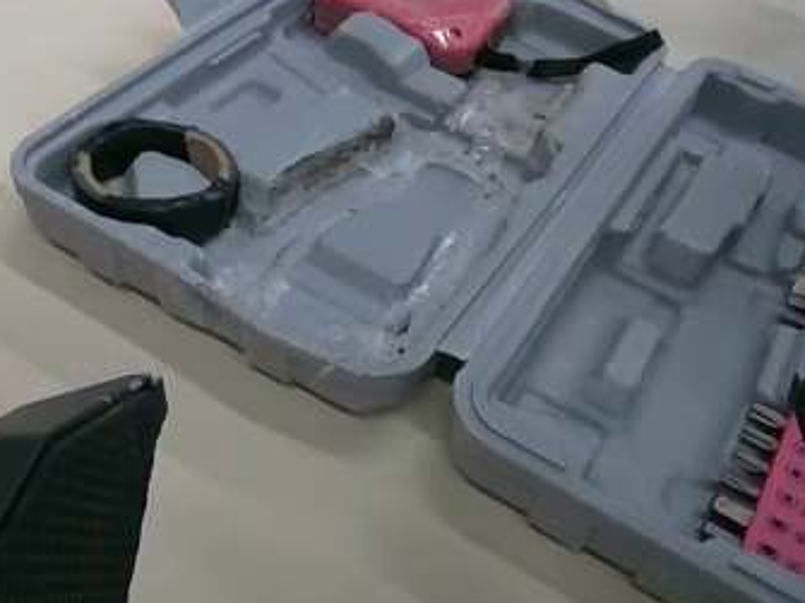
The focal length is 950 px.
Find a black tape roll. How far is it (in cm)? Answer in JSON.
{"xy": [195, 217], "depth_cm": 24.2}
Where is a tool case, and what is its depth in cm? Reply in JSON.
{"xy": [585, 246], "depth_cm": 25.0}
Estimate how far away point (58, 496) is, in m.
0.07
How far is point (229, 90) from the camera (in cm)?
29.0
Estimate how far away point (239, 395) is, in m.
0.23
